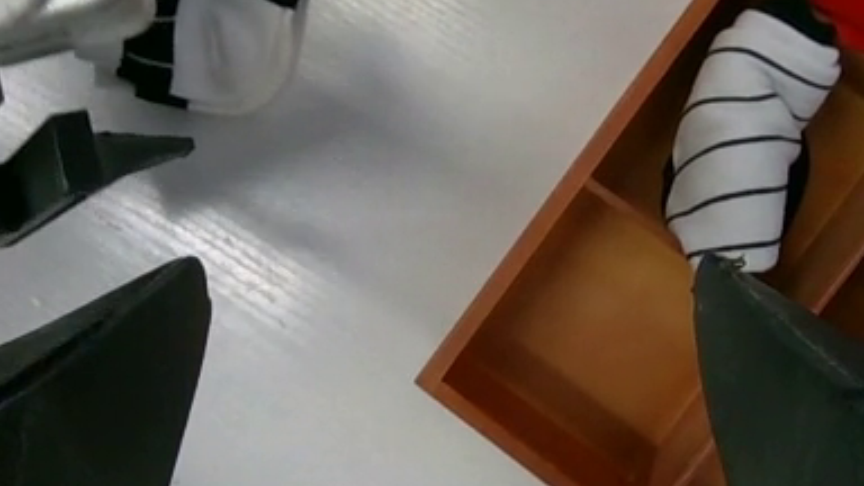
### Looking at this image, is the black-and-white striped fabric sock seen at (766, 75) to the left of the gripper?
no

### would the gripper's fingertips end up short of the black-and-white striped fabric sock after going 280mm forward?
no

